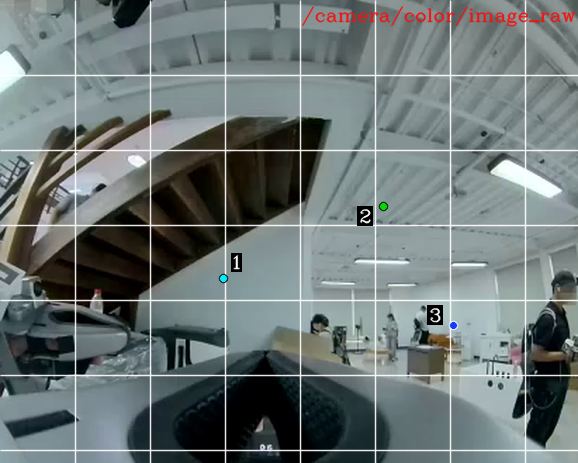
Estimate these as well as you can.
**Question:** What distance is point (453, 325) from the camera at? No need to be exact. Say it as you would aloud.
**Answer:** Thirteen feet.

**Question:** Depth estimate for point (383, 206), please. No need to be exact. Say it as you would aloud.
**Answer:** Nine feet.

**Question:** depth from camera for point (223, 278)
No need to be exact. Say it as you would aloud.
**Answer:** Seven feet.

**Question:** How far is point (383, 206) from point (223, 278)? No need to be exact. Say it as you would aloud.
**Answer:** Seven feet.

